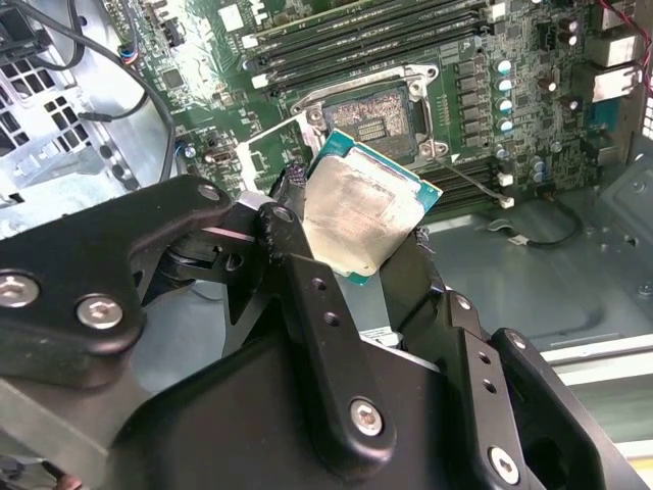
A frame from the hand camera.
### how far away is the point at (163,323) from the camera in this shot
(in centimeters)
33.6

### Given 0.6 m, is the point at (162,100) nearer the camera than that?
yep

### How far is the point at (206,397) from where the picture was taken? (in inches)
2.4

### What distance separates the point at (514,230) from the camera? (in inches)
12.0

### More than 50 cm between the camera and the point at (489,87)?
nope

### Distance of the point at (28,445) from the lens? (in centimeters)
5.4

